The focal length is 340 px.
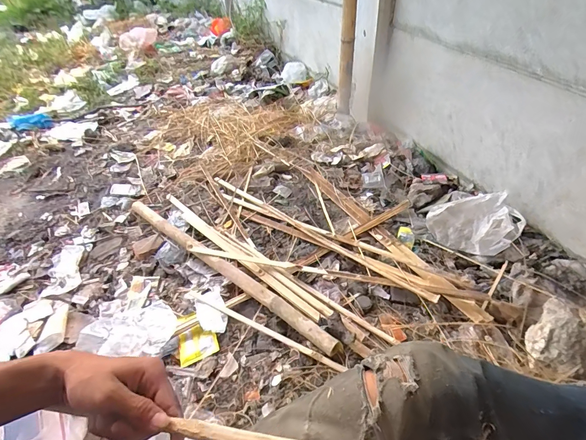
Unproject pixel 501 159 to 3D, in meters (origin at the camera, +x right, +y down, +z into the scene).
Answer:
(0.648, -0.189, 1.043)

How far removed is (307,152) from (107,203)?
32.81 inches

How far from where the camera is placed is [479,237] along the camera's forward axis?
1.00 meters

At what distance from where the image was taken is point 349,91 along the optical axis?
165.8 cm

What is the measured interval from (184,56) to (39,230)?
150.8 centimetres

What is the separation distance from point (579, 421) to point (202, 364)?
73.7 cm

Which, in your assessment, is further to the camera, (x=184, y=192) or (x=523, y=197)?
(x=184, y=192)

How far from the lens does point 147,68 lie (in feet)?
6.51

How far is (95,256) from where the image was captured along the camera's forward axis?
112.0cm

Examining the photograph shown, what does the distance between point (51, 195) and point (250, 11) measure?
1717mm

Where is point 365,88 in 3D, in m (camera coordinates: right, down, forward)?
(0.350, -0.631, 1.609)

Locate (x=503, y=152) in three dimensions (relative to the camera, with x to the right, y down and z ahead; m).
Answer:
(0.647, -0.207, 1.027)

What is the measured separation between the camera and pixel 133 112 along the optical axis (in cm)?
177.9

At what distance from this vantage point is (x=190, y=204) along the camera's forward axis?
4.243ft

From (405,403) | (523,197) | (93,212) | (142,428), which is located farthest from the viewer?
(93,212)

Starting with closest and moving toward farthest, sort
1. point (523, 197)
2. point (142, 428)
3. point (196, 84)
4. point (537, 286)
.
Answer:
point (142, 428) < point (537, 286) < point (523, 197) < point (196, 84)

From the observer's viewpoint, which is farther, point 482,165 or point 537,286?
point 482,165

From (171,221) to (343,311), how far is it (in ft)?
2.29

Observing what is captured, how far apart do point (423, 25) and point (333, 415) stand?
1.26 m

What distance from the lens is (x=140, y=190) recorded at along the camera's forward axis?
4.344 ft

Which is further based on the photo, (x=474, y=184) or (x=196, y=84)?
(x=196, y=84)

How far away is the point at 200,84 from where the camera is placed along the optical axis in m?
2.00

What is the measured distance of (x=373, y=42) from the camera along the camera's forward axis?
55.54 inches
